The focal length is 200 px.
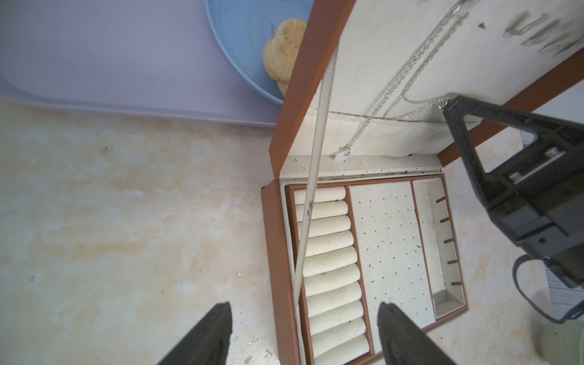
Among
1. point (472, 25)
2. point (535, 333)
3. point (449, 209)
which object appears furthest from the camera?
point (535, 333)

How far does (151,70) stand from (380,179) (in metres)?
0.245

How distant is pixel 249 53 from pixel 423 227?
0.274m

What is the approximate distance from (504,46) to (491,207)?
98 mm

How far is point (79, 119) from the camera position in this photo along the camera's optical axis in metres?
0.170

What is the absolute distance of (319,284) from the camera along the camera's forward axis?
0.558ft

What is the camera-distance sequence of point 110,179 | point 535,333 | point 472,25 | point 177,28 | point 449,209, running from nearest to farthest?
point 472,25 → point 110,179 → point 177,28 → point 449,209 → point 535,333

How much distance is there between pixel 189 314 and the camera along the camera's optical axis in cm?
18.4

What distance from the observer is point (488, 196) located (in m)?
0.137

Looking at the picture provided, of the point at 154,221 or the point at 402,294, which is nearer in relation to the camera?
the point at 154,221

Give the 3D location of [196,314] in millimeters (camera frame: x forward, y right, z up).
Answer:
(186, -93, -104)

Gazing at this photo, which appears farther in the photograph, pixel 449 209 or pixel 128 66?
pixel 449 209

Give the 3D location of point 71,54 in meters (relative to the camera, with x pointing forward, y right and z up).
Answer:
(0.171, -0.189, 0.108)

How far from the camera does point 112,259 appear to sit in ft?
0.550

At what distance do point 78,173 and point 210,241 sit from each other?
11.4cm

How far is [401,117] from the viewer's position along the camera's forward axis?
0.564 feet

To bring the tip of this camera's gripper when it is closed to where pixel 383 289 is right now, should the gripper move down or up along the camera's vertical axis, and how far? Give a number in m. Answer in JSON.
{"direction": "down", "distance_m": 0.037}

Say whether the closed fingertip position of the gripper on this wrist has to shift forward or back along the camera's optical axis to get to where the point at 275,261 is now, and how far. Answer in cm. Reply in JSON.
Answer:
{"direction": "forward", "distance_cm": 9.3}

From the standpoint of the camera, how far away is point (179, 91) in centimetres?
20.1

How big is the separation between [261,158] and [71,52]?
175 mm

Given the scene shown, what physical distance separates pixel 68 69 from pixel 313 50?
0.210 m

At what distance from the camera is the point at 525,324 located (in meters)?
0.409

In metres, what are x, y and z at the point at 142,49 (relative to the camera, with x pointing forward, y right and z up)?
(0.192, -0.147, 0.126)

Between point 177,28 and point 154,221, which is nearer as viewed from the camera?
point 154,221

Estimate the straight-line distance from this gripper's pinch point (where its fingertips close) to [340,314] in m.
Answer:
0.098

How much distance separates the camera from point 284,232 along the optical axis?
0.164m

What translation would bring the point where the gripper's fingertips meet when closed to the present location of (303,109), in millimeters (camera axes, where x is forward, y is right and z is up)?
(24, 3, 96)
